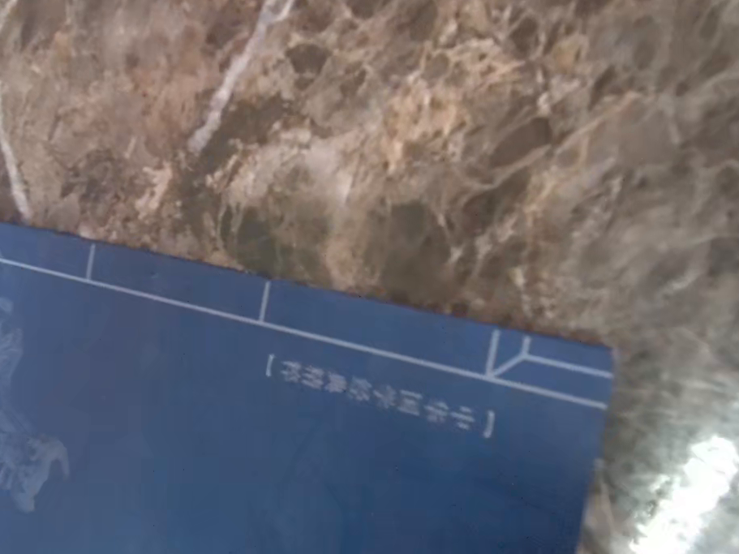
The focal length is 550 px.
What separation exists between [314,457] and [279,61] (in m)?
0.089

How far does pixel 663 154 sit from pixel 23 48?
0.534 feet

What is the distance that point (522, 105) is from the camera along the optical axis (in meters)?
0.127

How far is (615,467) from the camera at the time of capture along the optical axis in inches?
4.92

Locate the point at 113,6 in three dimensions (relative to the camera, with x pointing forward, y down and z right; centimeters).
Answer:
(14.0, -7.0, -7.0)

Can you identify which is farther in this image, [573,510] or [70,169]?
[70,169]

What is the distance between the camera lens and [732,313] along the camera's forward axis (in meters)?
0.122

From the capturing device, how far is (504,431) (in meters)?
0.119

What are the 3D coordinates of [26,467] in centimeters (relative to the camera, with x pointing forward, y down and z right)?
(13.1, 4.9, -9.4)

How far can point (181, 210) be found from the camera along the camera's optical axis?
138 mm

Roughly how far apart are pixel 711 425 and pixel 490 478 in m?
0.042

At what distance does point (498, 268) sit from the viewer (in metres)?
0.128

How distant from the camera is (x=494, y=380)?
0.120m

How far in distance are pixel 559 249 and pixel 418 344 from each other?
0.112 feet

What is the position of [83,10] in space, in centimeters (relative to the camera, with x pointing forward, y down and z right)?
(14.1, -7.0, -8.0)

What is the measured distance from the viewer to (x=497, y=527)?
0.388 feet

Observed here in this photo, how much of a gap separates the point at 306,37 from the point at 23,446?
12.5cm

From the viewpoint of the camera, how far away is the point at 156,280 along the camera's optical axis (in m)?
0.130

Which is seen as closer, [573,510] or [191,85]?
[573,510]

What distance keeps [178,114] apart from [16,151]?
0.179ft
